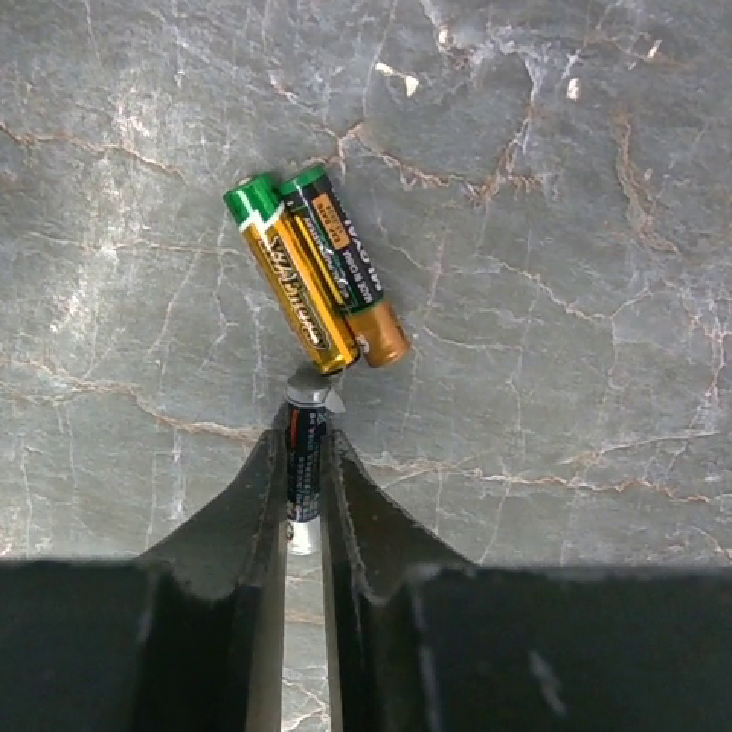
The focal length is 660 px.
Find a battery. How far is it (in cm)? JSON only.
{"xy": [331, 237], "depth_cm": 12.7}
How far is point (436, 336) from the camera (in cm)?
14.4
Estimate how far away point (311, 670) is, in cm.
17.7
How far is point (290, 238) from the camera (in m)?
0.127
